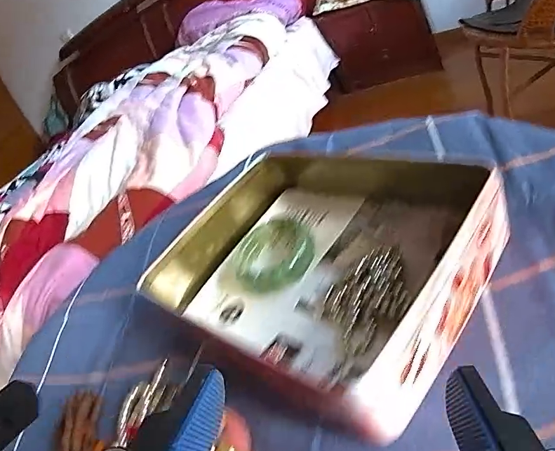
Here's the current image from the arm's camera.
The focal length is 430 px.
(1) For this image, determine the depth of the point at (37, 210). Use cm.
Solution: About 94.9 cm.
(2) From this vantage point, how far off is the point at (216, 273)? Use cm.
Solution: About 32.7 cm.
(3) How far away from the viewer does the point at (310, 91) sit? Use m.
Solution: About 1.657 m.
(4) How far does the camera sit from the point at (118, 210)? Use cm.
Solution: About 74.8 cm.
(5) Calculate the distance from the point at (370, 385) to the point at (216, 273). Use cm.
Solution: About 19.7 cm.
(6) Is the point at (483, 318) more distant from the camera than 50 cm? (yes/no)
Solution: No.
